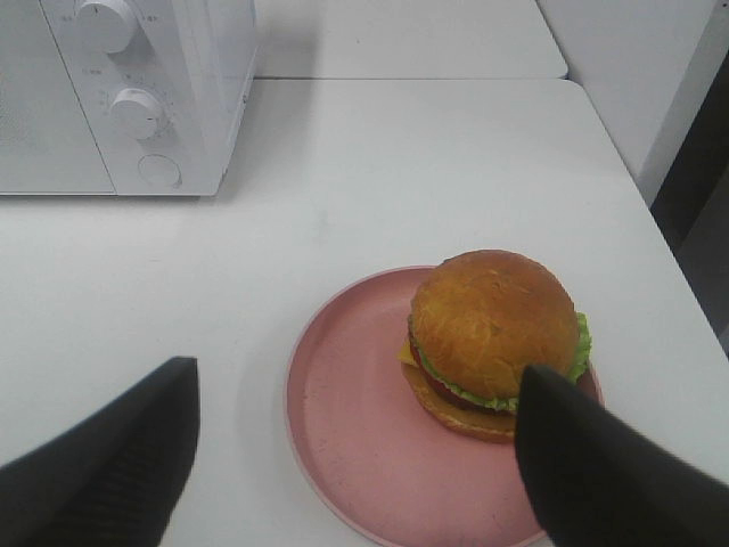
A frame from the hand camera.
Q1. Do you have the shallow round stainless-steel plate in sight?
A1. No

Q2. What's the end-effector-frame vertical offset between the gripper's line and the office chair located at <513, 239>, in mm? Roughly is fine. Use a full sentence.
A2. I can't tell, because I don't see any office chair.

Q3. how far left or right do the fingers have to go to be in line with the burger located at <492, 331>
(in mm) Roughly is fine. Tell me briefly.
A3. 75 mm right, approximately.

